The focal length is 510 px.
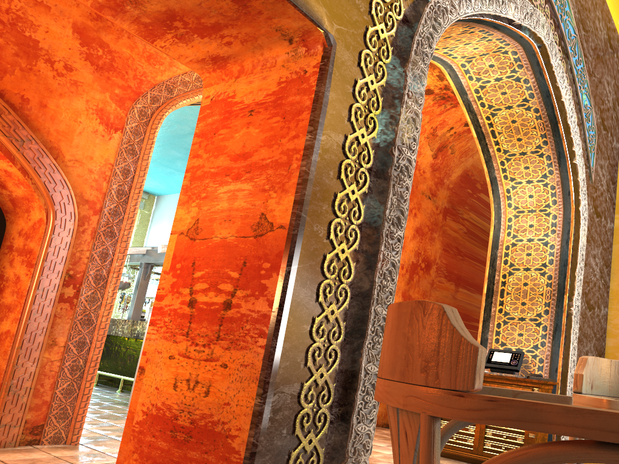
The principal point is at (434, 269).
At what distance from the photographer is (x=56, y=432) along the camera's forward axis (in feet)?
14.7

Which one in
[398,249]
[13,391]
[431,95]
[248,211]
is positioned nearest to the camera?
[248,211]

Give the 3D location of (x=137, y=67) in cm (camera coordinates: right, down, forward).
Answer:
(-293, -197, 503)

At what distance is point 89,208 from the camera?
4.69 metres

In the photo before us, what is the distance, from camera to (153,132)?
5088 mm

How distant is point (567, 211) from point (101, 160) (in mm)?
5079

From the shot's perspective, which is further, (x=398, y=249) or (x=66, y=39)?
(x=66, y=39)

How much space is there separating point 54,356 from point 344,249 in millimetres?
3331

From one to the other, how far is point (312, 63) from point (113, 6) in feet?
3.56

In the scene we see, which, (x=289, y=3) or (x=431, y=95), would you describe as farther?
(x=431, y=95)

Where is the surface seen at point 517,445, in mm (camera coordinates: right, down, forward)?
(977, 1980, 5768)

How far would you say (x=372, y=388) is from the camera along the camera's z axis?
297 centimetres

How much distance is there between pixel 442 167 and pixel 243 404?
24.8 ft

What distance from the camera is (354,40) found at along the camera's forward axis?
115 inches

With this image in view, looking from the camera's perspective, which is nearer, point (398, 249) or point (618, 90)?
point (398, 249)

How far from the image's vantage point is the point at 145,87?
16.7 feet

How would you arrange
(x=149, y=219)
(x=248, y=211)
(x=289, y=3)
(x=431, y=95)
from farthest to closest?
(x=149, y=219) > (x=431, y=95) > (x=248, y=211) > (x=289, y=3)

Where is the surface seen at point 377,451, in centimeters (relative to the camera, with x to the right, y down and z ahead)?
(-62, 215, 605)

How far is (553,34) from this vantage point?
5.72m

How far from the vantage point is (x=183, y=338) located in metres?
2.86

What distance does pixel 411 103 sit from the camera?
3240 millimetres

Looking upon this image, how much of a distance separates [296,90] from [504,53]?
3288 millimetres

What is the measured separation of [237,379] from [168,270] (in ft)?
3.27
